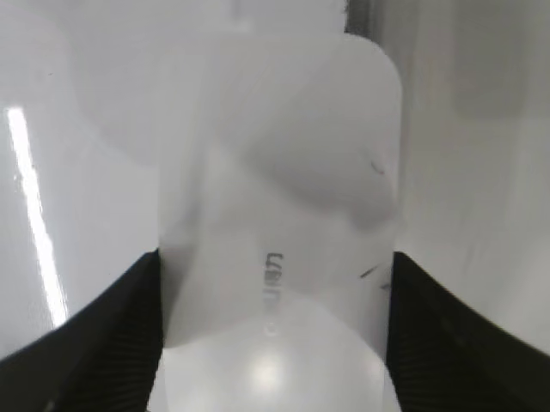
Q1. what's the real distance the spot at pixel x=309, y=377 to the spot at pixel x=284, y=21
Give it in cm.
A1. roughly 15.1 cm

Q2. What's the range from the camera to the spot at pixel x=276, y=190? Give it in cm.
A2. roughly 10.6 cm

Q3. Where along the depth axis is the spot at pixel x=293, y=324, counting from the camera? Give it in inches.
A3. roughly 4.6 in

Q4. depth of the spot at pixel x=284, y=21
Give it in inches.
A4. roughly 7.7 in

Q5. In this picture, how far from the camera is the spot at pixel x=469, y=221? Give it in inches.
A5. roughly 9.0 in

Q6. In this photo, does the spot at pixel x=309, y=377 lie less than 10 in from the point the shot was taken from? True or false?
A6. true

